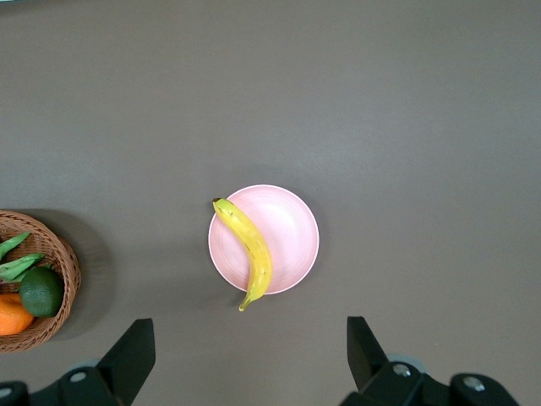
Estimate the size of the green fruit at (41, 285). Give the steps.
Real span ≈ 8.3 cm
Endpoints: (41, 266), (41, 316)
Span in the image = 316 - 266 = 50 px
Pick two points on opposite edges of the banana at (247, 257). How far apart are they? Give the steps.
Real span ≈ 16.4 cm
Endpoints: (235, 206), (258, 297)
Span in the image = √((258 - 235)² + (297 - 206)²) = 94 px
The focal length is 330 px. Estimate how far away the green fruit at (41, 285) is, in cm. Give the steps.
Depth = focal length · real span / span in the image = 330 · 8.3 / 50 = 54.8 cm
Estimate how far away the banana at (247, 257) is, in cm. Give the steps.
Depth = focal length · real span / span in the image = 330 · 16.4 / 94 = 57.6 cm
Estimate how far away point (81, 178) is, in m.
0.605
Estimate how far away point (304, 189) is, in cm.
60.0
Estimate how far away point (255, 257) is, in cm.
56.6
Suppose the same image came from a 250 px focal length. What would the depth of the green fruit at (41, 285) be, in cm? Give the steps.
Depth = focal length · real span / span in the image = 250 · 8.3 / 50 = 41.5 cm
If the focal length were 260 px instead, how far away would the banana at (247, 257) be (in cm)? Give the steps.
Depth = focal length · real span / span in the image = 260 · 16.4 / 94 = 45.4 cm
